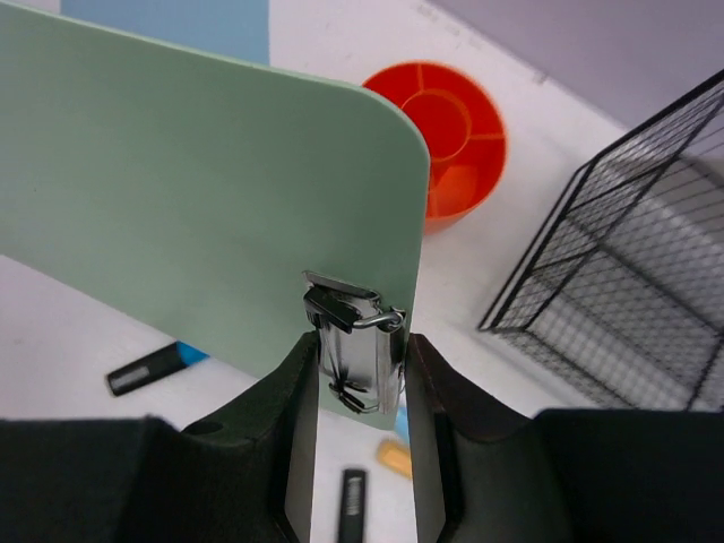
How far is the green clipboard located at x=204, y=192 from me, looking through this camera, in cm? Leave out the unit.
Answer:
13.1
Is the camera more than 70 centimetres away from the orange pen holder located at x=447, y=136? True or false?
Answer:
False.
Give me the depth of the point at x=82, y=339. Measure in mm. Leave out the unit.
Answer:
423
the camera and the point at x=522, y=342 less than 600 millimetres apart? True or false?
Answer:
True.
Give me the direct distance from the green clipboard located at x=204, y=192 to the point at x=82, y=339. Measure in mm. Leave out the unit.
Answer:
379
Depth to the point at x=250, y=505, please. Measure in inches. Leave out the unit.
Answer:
2.2
